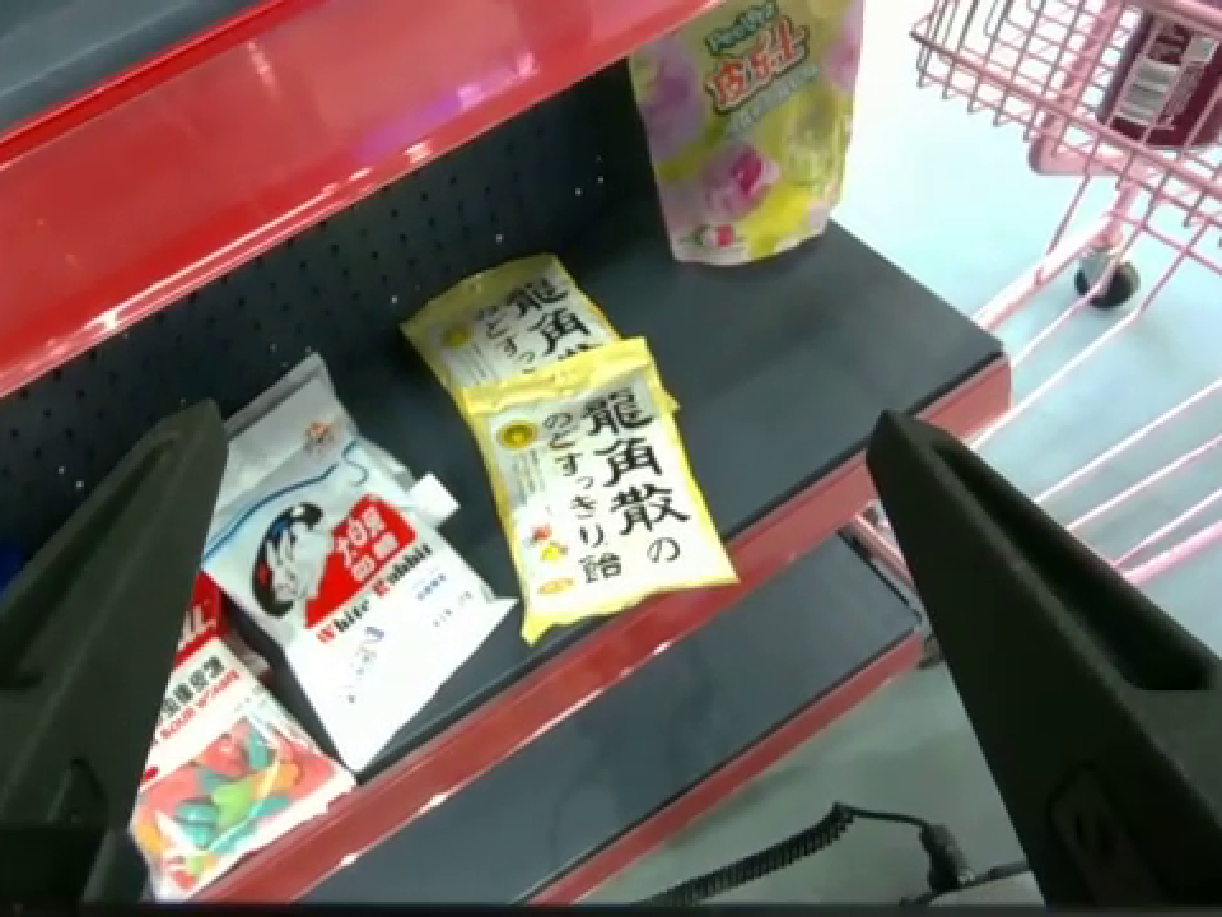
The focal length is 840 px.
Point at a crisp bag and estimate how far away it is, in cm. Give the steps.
Pixel: (602, 508)
Endpoints: (501, 513), (686, 459)
Size in pixels = sqrt((686 - 501)^2 + (513 - 459)^2) = 193 px
Physical size: about 12.3 cm
Distance from the camera = focal length * physical size / size in pixels = 840 * 12.3 / 193 = 53.5 cm
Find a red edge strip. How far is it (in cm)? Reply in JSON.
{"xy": [283, 869], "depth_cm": 49.0}
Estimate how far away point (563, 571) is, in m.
0.51
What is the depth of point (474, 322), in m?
0.63
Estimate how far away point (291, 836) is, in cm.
48.4
